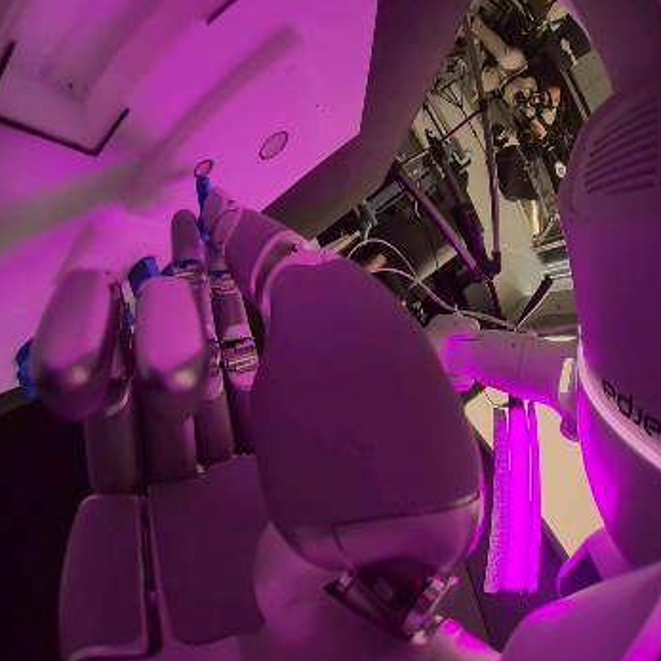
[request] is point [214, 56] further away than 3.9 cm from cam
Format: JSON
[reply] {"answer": true}
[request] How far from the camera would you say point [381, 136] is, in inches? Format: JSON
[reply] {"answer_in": 11.8}
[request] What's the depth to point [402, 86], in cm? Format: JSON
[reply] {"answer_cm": 20.6}
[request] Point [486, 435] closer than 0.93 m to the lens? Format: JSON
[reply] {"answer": false}
